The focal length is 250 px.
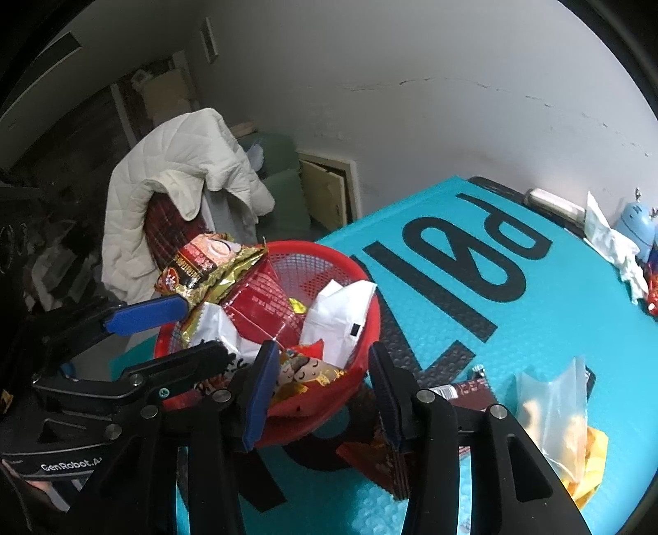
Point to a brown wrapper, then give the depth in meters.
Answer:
(469, 390), 0.129 meters

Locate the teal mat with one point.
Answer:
(554, 321)

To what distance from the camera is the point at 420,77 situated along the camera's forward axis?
0.398 metres

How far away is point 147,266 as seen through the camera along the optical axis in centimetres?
65.1

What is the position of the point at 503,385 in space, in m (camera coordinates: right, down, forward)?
(0.143, 0.083, 0.152)

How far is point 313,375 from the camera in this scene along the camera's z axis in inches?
5.24

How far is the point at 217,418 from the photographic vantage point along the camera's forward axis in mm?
61

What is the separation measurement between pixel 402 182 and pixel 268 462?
705mm

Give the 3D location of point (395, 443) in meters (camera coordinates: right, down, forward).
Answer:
(0.021, 0.048, 0.062)

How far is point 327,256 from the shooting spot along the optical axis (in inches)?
8.38

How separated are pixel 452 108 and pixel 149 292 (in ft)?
3.247

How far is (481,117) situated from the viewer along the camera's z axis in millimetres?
350

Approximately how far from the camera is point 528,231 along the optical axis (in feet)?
0.876

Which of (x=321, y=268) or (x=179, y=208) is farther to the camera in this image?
(x=179, y=208)

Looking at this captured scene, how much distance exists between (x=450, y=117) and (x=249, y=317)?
0.550m

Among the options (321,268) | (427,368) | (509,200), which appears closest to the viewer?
(427,368)

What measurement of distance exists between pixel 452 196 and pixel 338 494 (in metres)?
0.408

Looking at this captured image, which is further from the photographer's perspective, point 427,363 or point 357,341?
point 427,363

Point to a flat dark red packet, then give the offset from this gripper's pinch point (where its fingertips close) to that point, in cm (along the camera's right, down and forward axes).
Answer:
(382, 465), offset (3.1, 6.6, -1.8)

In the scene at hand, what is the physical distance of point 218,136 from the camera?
0.483m
